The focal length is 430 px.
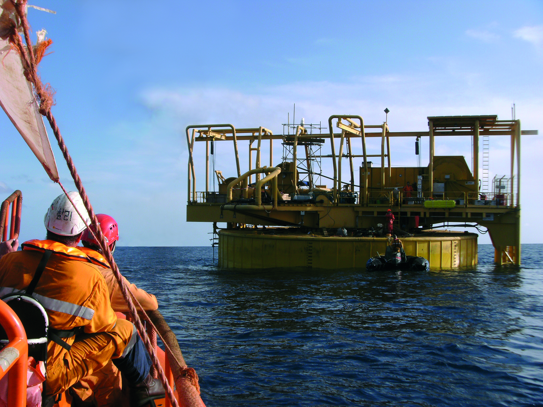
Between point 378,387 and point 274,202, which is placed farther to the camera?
point 274,202

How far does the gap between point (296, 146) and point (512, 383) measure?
19.9 metres

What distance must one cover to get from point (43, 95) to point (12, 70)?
286mm

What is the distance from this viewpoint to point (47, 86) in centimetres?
262

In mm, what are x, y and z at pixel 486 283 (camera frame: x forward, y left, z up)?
(19719, -9896, -3687)

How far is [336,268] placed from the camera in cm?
2314

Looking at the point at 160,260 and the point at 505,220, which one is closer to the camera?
the point at 505,220

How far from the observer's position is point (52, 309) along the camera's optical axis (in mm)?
2887

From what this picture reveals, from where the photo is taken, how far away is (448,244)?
79.4 feet

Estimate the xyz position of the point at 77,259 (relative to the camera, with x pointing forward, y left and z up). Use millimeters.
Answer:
(3049, 1383, -398)

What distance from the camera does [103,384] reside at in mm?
4230

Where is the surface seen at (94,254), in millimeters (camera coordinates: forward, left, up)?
(3791, 1566, -451)

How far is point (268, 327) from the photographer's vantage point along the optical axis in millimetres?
11766

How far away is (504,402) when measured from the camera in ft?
23.7

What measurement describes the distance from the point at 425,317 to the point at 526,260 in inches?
1199

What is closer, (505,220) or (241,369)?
(241,369)

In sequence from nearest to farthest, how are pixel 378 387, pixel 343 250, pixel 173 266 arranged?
pixel 378 387
pixel 343 250
pixel 173 266

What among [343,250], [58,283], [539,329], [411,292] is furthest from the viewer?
[343,250]

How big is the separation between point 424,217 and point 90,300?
26.9 meters

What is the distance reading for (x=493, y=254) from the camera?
57000 mm

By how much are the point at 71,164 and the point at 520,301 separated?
17.0 metres

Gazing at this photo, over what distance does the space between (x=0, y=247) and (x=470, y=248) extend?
2661cm

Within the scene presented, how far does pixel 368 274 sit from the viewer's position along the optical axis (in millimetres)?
21422
